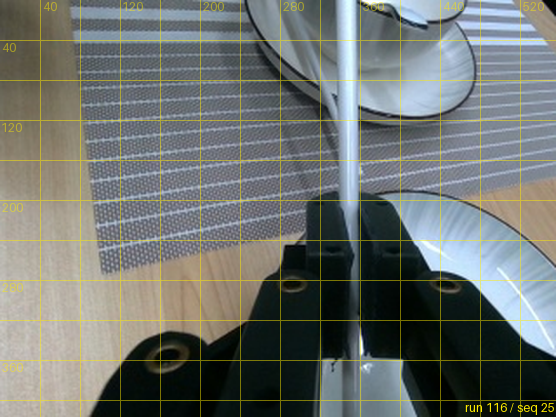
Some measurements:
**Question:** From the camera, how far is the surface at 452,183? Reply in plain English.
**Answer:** Around 25.6 cm.

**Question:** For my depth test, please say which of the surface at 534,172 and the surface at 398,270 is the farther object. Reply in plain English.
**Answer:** My answer is the surface at 534,172.

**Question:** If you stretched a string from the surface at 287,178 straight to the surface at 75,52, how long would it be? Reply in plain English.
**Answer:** Around 14.9 cm.

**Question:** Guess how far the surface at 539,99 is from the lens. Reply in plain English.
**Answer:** Approximately 33.2 cm.

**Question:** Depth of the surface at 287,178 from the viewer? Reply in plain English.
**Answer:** 22.7 cm.

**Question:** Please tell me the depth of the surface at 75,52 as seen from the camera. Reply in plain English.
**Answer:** That's 23.7 cm.

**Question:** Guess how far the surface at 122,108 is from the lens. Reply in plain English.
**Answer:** Somewhere near 22.5 cm.

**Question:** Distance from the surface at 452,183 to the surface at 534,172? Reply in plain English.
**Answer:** It comes to 8.4 cm.

